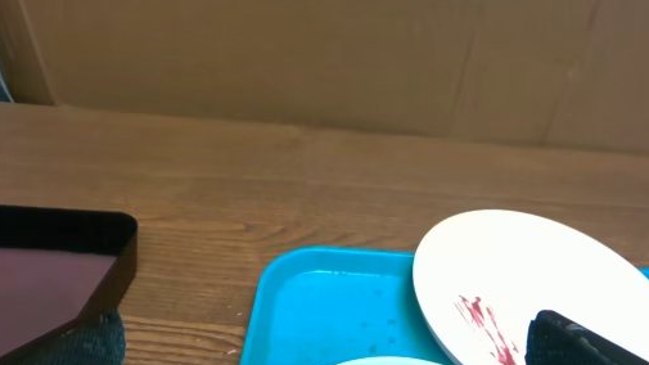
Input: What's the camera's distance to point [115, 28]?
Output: I'd say 60.8 centimetres.
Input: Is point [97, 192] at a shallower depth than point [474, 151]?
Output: yes
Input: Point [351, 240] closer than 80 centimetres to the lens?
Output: yes
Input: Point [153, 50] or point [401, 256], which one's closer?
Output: Point [401, 256] is nearer the lens.
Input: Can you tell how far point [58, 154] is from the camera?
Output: Looks like 49.9 centimetres.
